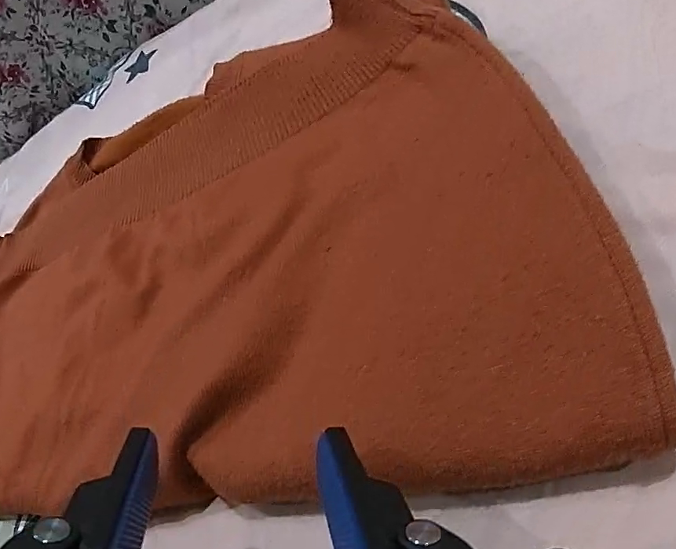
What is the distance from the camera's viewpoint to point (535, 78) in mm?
205

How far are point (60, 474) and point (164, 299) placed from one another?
10.4 cm

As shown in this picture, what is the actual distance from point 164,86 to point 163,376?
0.297 meters

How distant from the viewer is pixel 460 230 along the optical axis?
16.3 cm

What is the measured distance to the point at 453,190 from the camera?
17.4cm

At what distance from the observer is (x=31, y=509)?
190 millimetres

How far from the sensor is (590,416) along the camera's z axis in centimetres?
10.9

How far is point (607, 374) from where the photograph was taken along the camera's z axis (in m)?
0.113

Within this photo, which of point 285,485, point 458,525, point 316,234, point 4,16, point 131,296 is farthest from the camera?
point 4,16

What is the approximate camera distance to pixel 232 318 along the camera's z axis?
0.633 feet

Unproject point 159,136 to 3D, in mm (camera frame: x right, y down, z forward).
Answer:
(-121, -100, 314)

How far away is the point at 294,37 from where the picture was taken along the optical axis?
33.4cm

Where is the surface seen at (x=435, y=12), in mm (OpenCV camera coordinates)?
(57, -137, 225)

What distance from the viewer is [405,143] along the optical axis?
20.0 cm

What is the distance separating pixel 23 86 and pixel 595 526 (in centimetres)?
64.2

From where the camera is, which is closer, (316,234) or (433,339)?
(433,339)

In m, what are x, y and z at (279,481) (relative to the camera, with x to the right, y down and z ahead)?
(-0.017, 0.066, 0.144)

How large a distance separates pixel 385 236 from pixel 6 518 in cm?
26.3

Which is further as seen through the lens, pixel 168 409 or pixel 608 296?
pixel 168 409

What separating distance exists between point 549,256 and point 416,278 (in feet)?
0.152

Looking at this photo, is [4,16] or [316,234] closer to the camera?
[316,234]

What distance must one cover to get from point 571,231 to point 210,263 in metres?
0.160

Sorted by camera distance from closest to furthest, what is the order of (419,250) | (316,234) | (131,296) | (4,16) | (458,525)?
(458,525)
(419,250)
(316,234)
(131,296)
(4,16)
